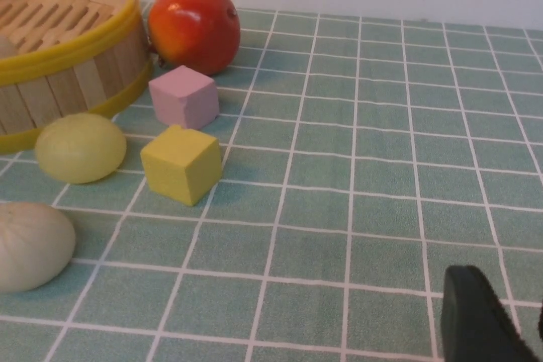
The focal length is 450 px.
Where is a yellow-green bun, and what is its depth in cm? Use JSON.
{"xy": [81, 147], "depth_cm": 29.1}
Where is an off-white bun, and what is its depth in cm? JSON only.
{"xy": [30, 246], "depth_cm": 23.3}
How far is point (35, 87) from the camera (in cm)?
30.8
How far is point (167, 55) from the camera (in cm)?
38.6
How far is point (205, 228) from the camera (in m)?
0.287
